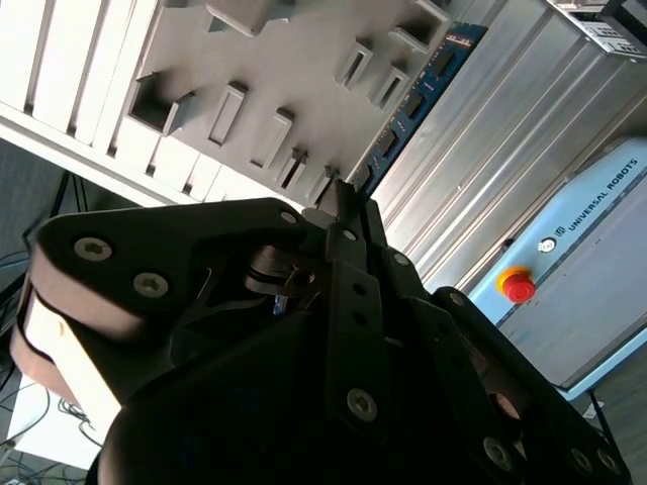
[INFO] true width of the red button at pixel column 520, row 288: 1.1 in
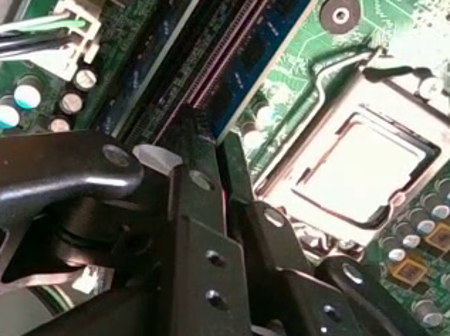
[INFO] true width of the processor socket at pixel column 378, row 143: 2.2 in
